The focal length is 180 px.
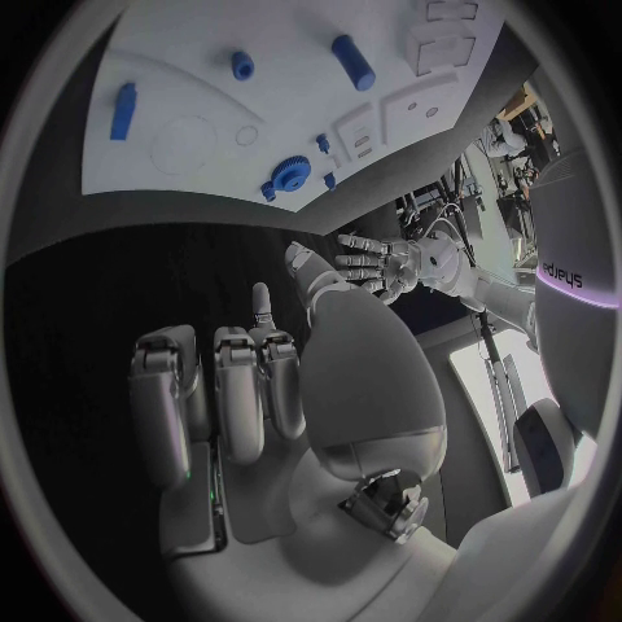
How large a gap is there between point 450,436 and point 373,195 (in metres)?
1.743

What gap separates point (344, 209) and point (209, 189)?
0.463m

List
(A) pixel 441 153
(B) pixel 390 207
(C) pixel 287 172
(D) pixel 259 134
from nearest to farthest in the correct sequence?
(D) pixel 259 134 < (C) pixel 287 172 < (A) pixel 441 153 < (B) pixel 390 207

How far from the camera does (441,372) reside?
68.08 inches

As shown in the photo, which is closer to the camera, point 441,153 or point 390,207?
point 441,153

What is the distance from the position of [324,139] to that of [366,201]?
16.88 inches

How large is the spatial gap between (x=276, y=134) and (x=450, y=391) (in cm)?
225.4

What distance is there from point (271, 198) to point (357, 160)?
0.153 metres

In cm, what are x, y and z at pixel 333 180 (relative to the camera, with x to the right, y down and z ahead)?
(4.8, -18.5, 27.6)

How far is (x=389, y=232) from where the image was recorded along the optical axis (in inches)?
51.06

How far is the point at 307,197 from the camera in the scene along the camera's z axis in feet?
1.107

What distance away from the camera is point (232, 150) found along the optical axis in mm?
140

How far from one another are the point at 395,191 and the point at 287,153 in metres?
0.539

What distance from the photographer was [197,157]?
12.2cm

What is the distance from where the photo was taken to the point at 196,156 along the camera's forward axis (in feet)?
0.393

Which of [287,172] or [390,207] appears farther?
[390,207]

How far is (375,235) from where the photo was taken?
1340 mm

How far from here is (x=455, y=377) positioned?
1.548m

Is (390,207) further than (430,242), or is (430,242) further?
(390,207)

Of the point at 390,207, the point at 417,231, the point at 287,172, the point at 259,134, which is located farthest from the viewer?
the point at 417,231

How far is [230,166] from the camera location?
15.8 centimetres

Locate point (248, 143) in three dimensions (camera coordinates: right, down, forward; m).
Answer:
(-0.060, -0.137, 0.140)

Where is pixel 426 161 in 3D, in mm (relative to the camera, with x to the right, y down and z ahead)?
(333, -331, 346)
